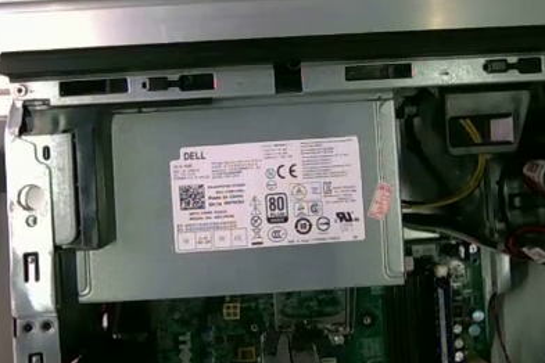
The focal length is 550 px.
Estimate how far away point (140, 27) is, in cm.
38.4
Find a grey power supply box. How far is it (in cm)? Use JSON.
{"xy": [246, 197], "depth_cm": 22.5}
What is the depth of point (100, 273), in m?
0.222
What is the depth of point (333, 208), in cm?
22.5
